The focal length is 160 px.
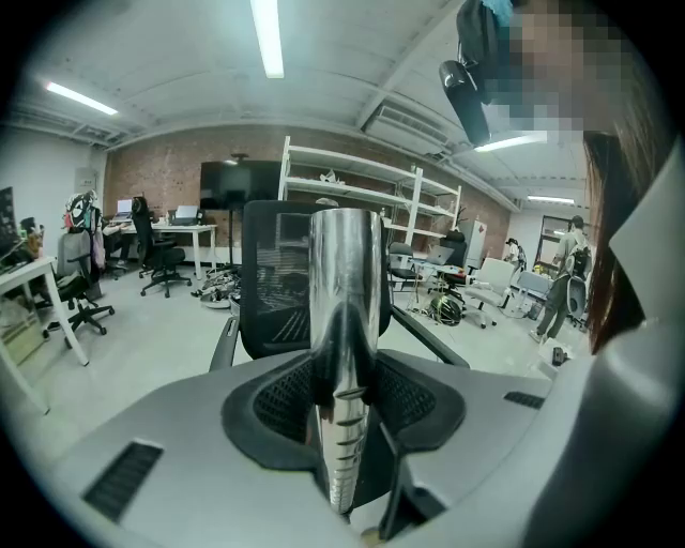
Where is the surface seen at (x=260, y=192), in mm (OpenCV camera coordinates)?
(-1179, -1174, 2116)

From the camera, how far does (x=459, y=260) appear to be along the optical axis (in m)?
2.651

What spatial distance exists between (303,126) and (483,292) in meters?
3.988

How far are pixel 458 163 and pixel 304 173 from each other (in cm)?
374.1

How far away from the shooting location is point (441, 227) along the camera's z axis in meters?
3.515

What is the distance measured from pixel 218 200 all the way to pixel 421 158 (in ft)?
12.760

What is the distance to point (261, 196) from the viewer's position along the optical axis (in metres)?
2.138

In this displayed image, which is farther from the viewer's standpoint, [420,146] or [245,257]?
[420,146]

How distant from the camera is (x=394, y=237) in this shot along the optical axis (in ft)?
10.457

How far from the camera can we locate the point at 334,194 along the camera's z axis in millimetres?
2759

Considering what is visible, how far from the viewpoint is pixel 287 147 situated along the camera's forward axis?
181.9 cm

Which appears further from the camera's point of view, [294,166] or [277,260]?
[294,166]

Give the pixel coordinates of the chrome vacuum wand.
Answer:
[345, 278]

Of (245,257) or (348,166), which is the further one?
(348,166)

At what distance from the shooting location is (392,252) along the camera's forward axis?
243.1 centimetres

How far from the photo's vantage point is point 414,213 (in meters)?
2.501

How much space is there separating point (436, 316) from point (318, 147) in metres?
3.293

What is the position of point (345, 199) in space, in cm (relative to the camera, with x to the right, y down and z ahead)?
(7.8, -133.2, 285.2)
